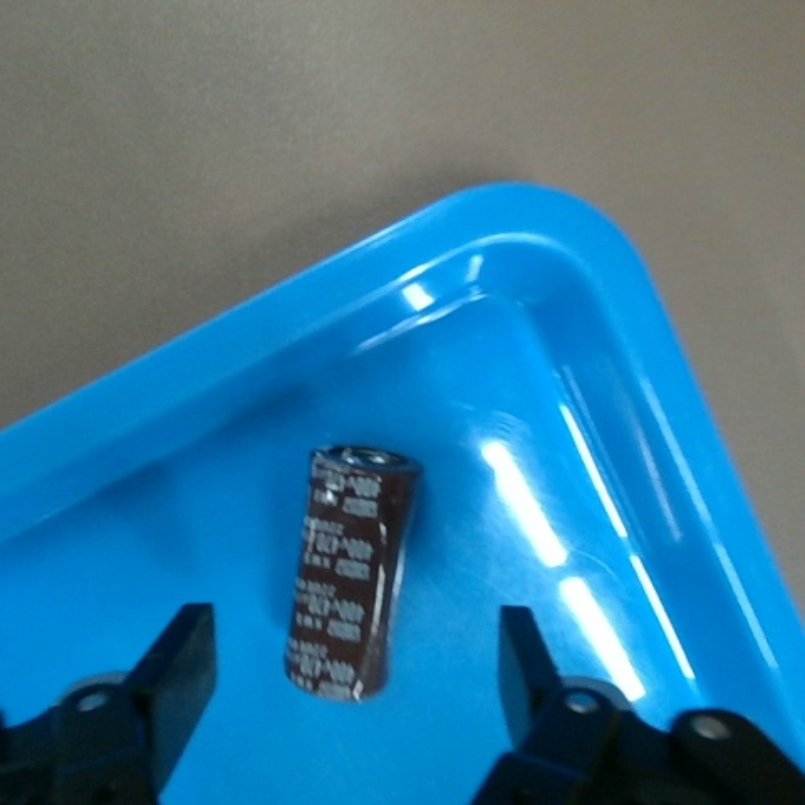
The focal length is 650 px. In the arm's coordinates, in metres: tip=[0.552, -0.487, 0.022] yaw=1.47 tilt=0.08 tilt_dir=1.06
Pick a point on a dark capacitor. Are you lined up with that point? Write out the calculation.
Dark capacitor: pixel (353, 572)
Where the gripper would land: (355, 655)
Error right in the image: about 0.000 m
Error up in the image: about 0.023 m
Image right, in the arm's axes = (cos(yaw), sin(yaw)) = (cos(1.47), sin(1.47)) = (0.101, 0.995)
Image up, in the arm's axes = (-sin(yaw), cos(yaw)) = (-0.995, 0.101)
Move = error right * image right + error up * image up = 0.000 * (0.101, 0.995) + 0.023 * (-0.995, 0.101) = (-0.023, 0.002) m
Target = tip + move = (0.552, -0.487) + (-0.023, 0.002) = (0.529, -0.485) m
Length of the move = sqrt((-0.023)^2 + 0.002^2) = 0.023 m
Lined up (within 0.02 m)? 0.023 >= 0.02, so no
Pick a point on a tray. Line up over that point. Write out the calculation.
Tray: pixel (192, 359)
Where the gripper would land: (355, 655)
Error right in the image: about -0.036 m
Error up in the image: about 0.076 m
Image right, in the arm's axes = (cos(yaw), sin(yaw)) = (cos(1.47), sin(1.47)) = (0.101, 0.995)
Image up, in the arm's axes = (-sin(yaw), cos(yaw)) = (-0.995, 0.101)
Move = error right * image right + error up * image up = -0.036 * (0.101, 0.995) + 0.076 * (-0.995, 0.101) = (-0.079, -0.028) m
Target = tip + move = (0.552, -0.487) + (-0.079, -0.028) = (0.473, -0.515) m
Length of the move = sqrt((-0.079)^2 + (-0.028)^2) = 0.084 m
Lined up before moving (within 0.02 m)? 0.084 >= 0.02, so no
